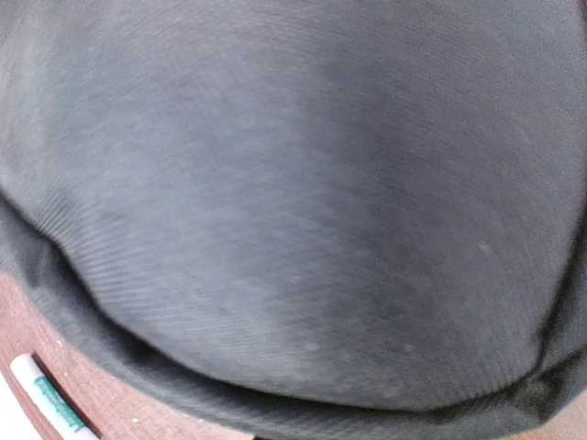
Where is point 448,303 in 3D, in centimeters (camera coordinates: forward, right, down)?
(10.6, 5.7, 3.3)

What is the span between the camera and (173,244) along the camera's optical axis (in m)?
0.11

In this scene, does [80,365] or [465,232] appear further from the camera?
[80,365]

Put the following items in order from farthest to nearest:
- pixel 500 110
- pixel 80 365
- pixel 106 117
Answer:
1. pixel 80 365
2. pixel 106 117
3. pixel 500 110

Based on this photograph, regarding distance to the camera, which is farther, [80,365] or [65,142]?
[80,365]

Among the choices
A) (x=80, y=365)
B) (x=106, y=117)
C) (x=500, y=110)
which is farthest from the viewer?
(x=80, y=365)

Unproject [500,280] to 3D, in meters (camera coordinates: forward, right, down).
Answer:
(0.104, 0.080, 0.025)

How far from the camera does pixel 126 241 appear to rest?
0.370ft

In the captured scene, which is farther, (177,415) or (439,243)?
(177,415)

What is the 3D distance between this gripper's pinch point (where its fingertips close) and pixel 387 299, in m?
0.04

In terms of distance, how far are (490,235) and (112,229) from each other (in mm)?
150

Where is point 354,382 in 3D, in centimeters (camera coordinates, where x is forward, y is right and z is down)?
(10.4, 2.1, 6.1)

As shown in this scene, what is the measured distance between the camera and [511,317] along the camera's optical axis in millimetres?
104

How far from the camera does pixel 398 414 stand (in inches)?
4.10

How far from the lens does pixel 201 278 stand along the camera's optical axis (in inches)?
4.34

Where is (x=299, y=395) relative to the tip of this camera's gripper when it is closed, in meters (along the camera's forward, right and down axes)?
(0.015, -0.001, 0.014)

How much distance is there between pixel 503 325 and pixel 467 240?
0.04 meters

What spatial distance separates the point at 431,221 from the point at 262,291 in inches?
2.55

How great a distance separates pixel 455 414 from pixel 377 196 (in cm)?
10.0

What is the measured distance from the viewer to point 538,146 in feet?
0.32

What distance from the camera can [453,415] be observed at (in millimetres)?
103

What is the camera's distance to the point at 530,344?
0.335 feet

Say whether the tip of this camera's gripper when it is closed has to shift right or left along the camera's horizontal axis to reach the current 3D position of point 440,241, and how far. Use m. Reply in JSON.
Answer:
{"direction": "right", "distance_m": 0.050}

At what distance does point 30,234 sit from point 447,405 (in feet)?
0.72

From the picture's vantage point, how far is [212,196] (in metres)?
0.11

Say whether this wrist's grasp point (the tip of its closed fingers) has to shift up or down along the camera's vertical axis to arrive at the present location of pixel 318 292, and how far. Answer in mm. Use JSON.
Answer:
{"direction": "up", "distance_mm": 29}

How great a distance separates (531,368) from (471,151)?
0.335ft
